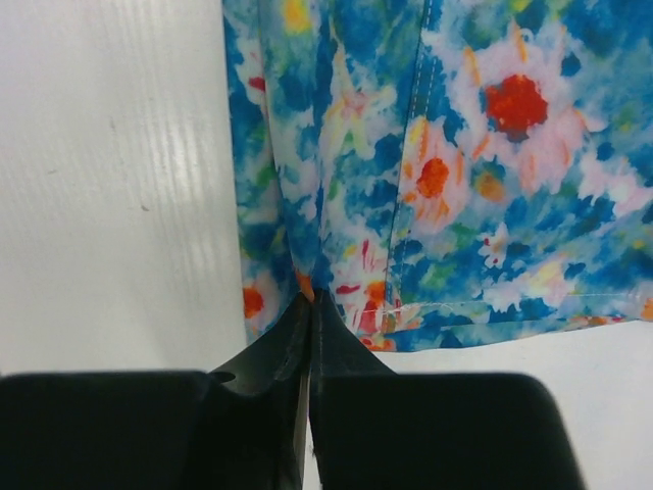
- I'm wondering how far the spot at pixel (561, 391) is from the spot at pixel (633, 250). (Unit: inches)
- approx. 3.5 inches
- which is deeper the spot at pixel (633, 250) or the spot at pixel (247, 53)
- the spot at pixel (633, 250)
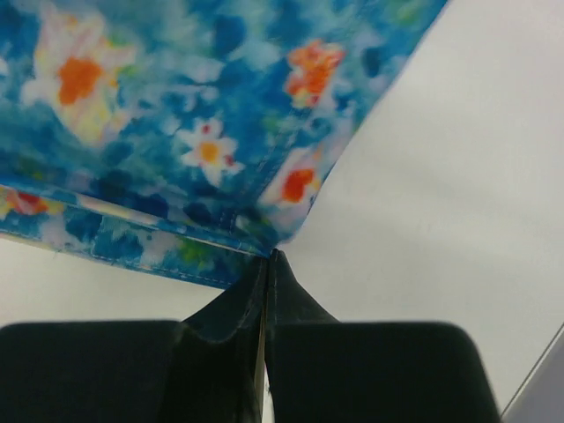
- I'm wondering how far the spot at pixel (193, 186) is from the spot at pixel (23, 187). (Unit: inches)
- approx. 2.2 inches
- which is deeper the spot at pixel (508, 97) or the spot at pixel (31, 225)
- the spot at pixel (508, 97)
